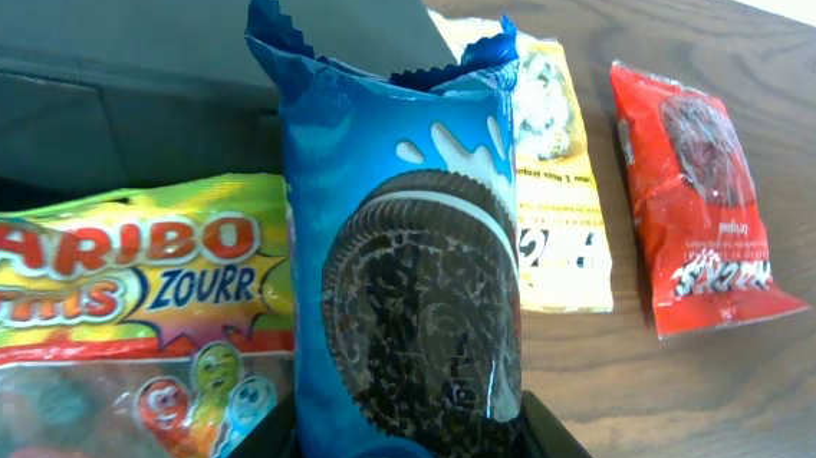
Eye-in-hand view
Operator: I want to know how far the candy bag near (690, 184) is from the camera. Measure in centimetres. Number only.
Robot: 27.7
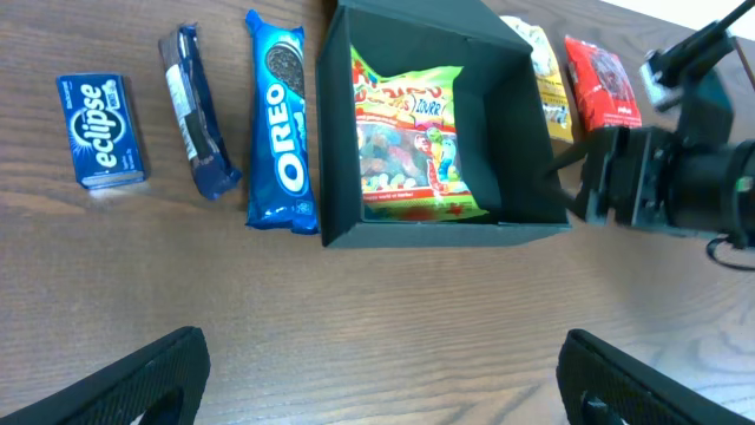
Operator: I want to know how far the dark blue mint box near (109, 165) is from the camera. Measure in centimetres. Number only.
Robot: 25.4
